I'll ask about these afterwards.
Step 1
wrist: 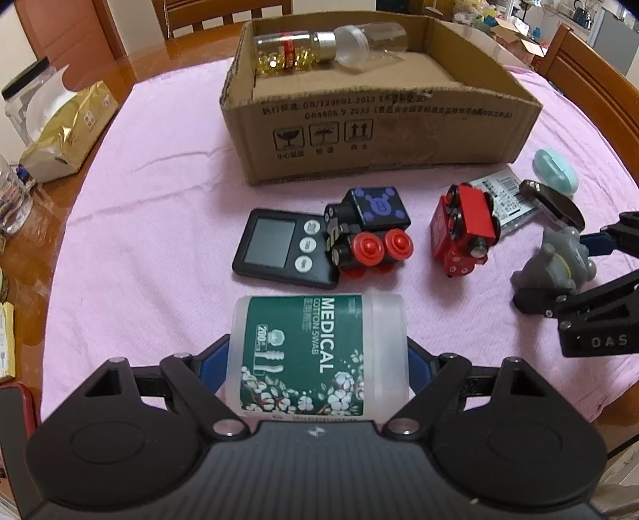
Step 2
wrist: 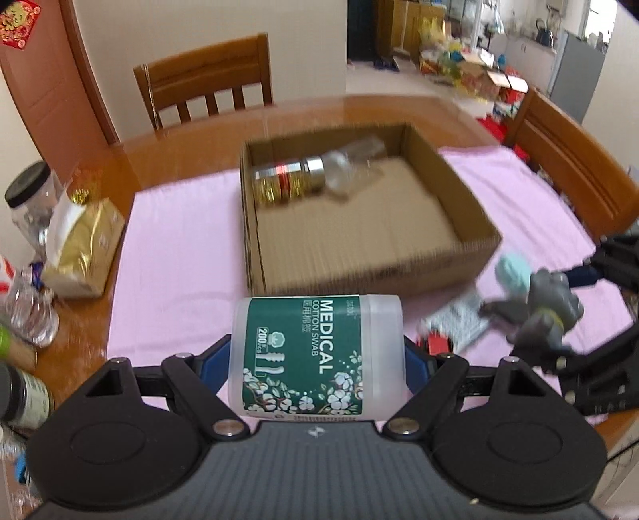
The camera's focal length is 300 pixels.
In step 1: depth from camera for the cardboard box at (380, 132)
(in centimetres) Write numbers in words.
Nineteen centimetres
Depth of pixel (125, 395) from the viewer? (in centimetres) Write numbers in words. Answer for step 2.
Six centimetres
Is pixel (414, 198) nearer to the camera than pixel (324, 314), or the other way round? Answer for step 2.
Pixel (324, 314)
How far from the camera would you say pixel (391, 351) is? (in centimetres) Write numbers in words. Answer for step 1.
Twelve centimetres
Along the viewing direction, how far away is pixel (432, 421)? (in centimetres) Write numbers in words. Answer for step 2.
Six centimetres
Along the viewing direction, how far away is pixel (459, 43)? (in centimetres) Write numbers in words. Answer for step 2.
Two hundred fifty-eight centimetres
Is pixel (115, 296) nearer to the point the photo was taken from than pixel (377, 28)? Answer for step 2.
Yes
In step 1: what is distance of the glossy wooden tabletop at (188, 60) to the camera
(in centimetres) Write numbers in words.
Thirty-six centimetres
